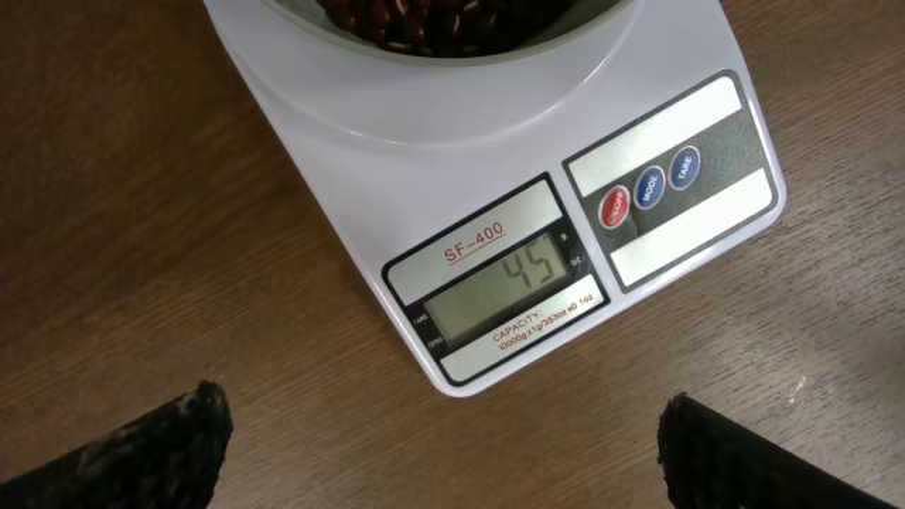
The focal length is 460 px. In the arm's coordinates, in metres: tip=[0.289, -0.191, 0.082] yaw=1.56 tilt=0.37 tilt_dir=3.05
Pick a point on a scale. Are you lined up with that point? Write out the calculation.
Scale: pixel (535, 177)
Going straight down, the gripper lands at: (444, 331)
Gap right in the image ≈ 0.031 m
Gap up in the image ≈ 0.055 m
Image right, in the arm's axes = (cos(yaw), sin(yaw)) = (cos(1.56), sin(1.56)) = (0.011, 1.000)
Image up, in the arm's axes = (-sin(yaw), cos(yaw)) = (-1.000, 0.011)
Move = gap right · image right + gap up · image up = 0.031 · (0.011, 1.000) + 0.055 · (-1.000, 0.011) = (-0.055, 0.032) m
Goal = tip + move = (0.289, -0.191) + (-0.055, 0.032) = (0.234, -0.159) m
Length of the move = √((-0.055)² + 0.032²) = 0.064 m
Lined up (within 0.02 m)? 0.064 ≥ 0.02, so no
